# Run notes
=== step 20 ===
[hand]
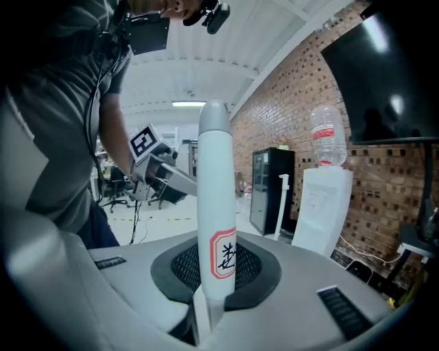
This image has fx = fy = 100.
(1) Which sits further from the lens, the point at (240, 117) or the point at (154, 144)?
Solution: The point at (240, 117).
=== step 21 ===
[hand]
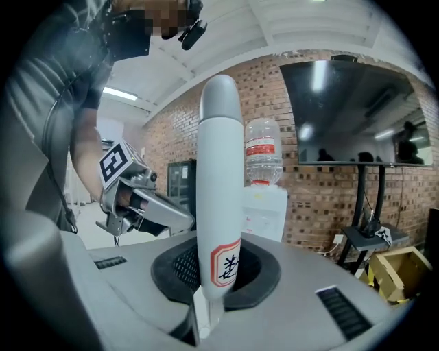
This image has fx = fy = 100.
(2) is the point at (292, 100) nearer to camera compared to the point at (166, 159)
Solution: Yes.
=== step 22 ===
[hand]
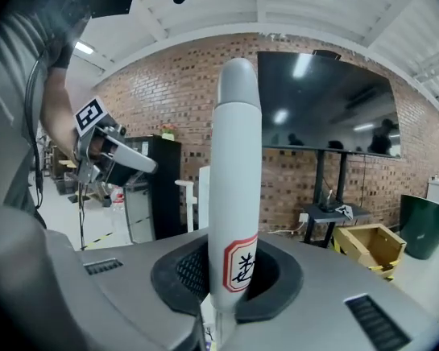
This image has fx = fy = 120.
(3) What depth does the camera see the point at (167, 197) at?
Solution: 1.15 meters.
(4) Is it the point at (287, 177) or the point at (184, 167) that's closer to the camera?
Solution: The point at (287, 177).
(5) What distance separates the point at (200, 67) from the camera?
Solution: 1.12 meters.
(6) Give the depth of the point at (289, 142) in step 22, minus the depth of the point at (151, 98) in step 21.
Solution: -1.59 meters.
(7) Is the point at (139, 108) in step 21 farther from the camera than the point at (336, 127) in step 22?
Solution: Yes.
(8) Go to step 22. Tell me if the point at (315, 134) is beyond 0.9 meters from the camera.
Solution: No.
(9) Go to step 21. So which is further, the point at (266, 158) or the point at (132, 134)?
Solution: The point at (132, 134).
